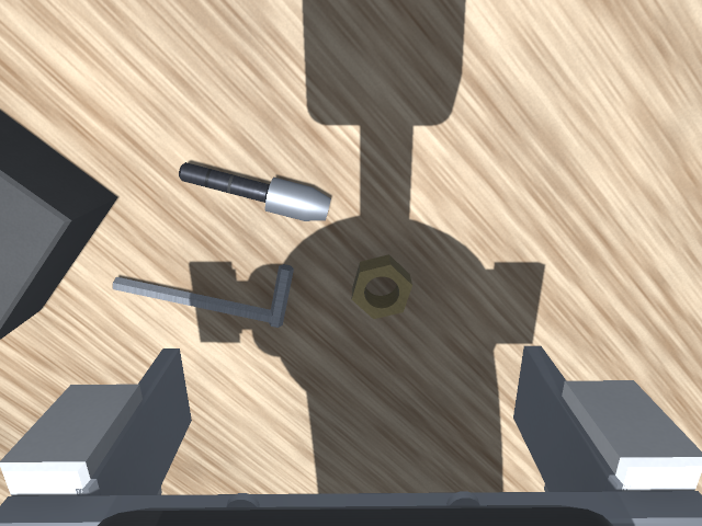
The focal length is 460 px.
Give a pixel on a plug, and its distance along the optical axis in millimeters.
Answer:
[272,194], 149 millimeters

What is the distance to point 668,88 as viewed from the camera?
0.145 meters

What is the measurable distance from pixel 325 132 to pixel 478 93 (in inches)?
2.00

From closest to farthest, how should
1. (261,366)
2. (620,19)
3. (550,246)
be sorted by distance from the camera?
(620,19) → (550,246) → (261,366)

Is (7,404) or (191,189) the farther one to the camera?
(7,404)

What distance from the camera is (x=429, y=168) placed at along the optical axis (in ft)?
0.513

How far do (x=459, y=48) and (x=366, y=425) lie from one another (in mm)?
150

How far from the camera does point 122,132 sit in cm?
15.4

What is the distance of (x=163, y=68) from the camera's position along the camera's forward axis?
0.147 metres

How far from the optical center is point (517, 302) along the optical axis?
0.175m

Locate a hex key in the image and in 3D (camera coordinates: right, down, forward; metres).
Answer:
(218,304), at (-0.050, 0.015, 0.173)

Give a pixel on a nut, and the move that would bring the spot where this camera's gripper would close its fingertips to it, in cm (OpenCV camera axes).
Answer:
(385, 301), offset (1.2, -1.7, 5.0)

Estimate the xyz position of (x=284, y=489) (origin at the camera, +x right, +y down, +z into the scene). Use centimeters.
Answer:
(-3.1, 10.5, 21.4)

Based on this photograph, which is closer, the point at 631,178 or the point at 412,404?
the point at 631,178

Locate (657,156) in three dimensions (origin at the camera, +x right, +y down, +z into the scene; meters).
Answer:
(0.102, -0.036, 0.153)

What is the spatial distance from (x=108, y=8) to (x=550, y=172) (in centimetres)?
15.0

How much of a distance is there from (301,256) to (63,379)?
0.117m

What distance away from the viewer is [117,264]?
173 millimetres

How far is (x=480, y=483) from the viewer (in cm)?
21.0

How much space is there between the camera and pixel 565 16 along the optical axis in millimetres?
139
